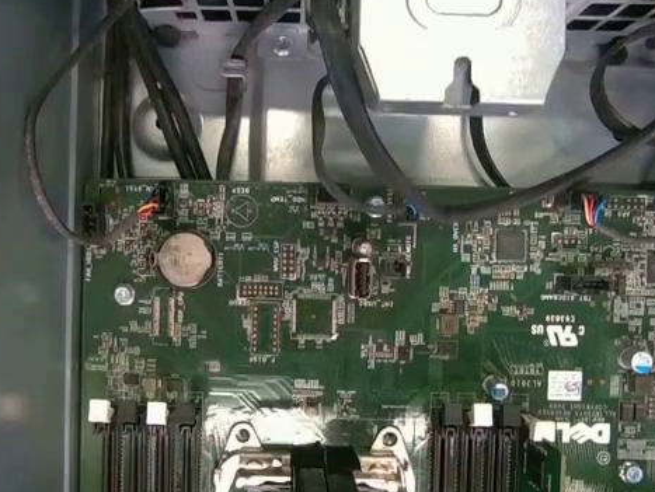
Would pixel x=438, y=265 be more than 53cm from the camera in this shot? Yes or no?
No

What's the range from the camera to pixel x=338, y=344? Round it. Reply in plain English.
Depth: 21cm.

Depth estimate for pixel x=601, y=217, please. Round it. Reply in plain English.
Estimated at 22cm.

